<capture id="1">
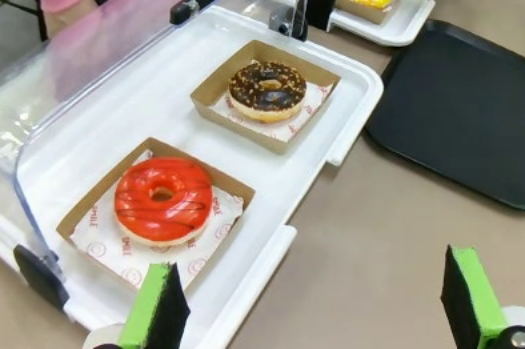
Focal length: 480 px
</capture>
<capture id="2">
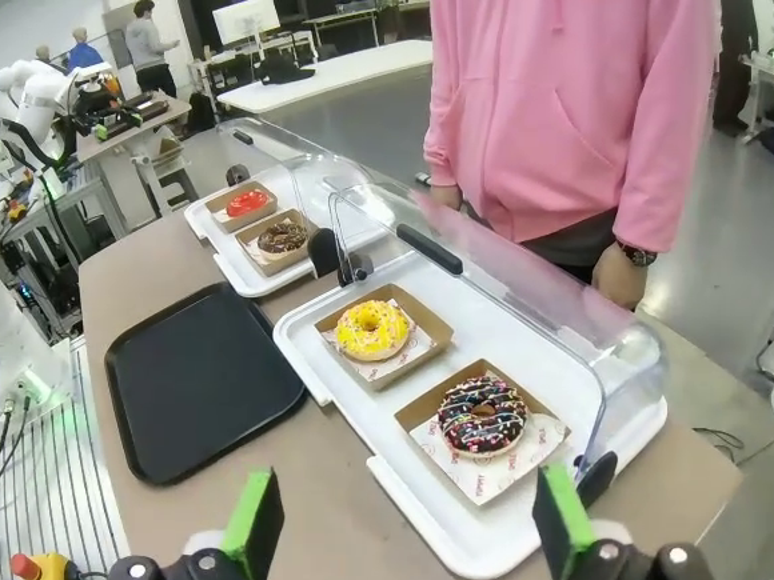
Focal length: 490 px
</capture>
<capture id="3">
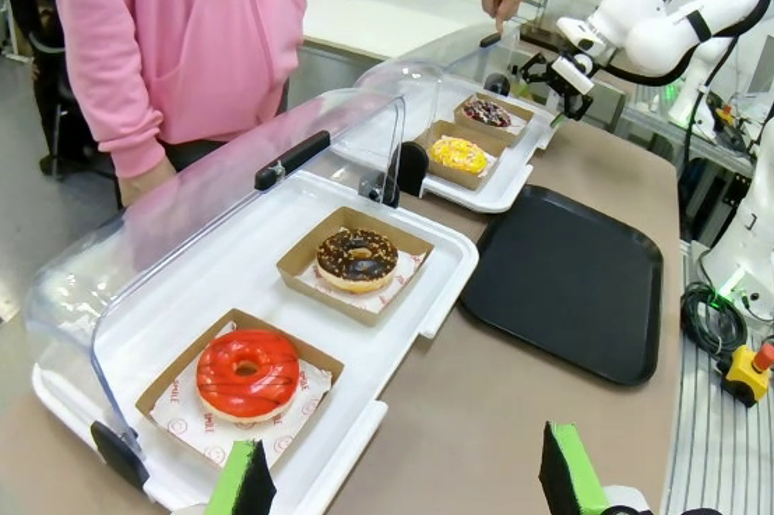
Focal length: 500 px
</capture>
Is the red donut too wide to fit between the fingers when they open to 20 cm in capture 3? no
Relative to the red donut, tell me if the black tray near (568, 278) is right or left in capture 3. right
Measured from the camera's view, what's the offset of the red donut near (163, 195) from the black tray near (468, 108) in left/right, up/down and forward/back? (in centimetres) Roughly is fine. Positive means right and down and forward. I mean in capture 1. (-36, 9, -20)
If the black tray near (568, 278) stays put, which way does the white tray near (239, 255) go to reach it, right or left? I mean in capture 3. right
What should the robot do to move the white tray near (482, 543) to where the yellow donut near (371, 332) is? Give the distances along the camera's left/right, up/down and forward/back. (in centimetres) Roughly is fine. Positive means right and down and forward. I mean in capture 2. (-10, -19, 20)
